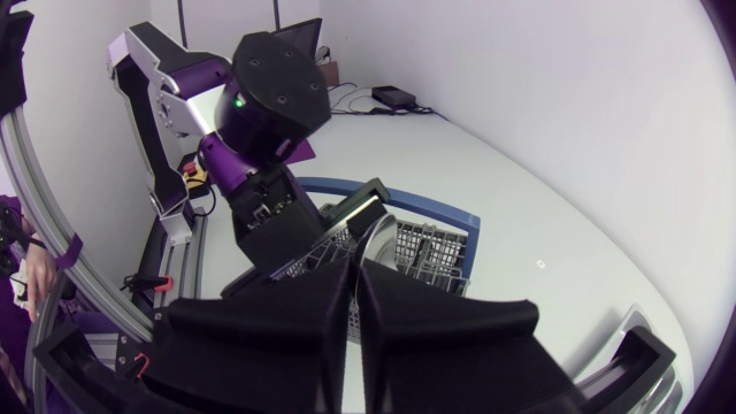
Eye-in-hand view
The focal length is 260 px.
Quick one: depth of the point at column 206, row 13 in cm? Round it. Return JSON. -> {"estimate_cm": 188}
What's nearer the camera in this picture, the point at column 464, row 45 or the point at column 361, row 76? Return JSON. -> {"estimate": "point at column 464, row 45"}
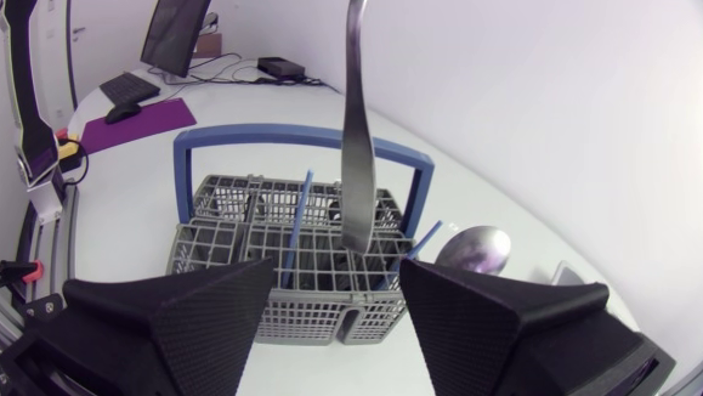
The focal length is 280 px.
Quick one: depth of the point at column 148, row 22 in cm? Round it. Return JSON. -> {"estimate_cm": 162}
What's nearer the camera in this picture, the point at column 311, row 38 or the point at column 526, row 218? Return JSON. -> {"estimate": "point at column 526, row 218"}
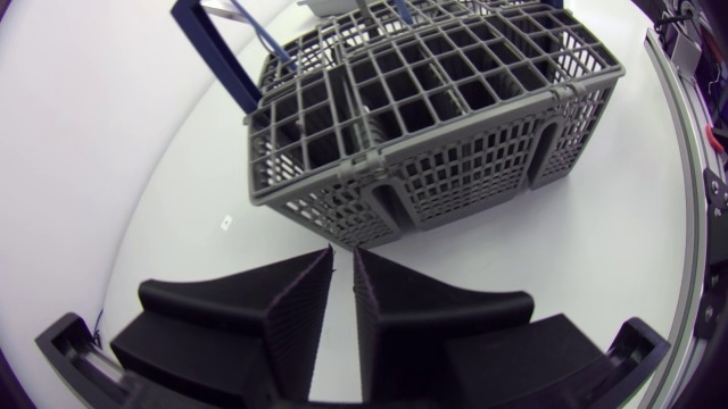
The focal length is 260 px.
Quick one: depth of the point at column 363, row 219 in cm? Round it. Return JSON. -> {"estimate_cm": 17}
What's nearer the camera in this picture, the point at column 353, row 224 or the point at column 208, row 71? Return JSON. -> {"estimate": "point at column 353, row 224"}
